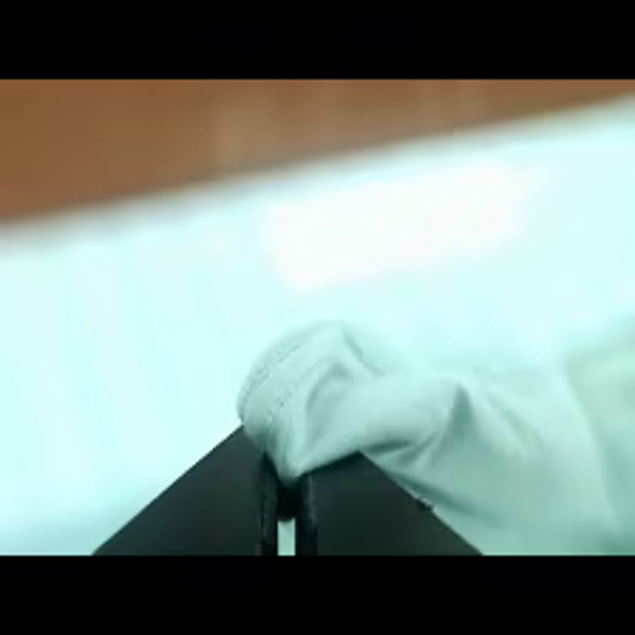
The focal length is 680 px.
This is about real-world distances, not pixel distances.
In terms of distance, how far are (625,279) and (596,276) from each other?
0.116 feet

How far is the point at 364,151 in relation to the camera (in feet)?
2.90

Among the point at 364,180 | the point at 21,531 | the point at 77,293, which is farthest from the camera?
the point at 364,180

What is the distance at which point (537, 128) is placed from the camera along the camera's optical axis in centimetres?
94.0

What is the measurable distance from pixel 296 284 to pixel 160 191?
0.20 m

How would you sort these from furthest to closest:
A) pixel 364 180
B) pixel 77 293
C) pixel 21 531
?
pixel 364 180 > pixel 77 293 > pixel 21 531

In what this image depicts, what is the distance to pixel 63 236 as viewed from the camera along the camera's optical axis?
76.3 cm

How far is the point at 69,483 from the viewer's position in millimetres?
621

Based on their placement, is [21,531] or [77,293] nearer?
[21,531]

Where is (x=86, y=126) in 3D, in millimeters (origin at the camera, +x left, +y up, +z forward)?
(230, 222, 747)

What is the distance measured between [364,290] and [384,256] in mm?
57

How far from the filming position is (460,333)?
76.1 centimetres

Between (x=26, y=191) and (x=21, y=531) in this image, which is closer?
(x=21, y=531)

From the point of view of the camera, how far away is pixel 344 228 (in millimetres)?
823

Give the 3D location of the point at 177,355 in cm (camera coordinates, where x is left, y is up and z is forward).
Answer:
(12.3, -2.8, 70.5)

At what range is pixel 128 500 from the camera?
2.047 feet

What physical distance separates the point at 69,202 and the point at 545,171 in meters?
0.61

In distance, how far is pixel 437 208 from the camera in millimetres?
854

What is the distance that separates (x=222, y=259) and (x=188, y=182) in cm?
11.5

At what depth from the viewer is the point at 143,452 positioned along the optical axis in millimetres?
644

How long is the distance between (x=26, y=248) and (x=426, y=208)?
475mm

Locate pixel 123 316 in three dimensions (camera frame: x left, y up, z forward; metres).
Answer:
(0.183, 0.013, 0.724)
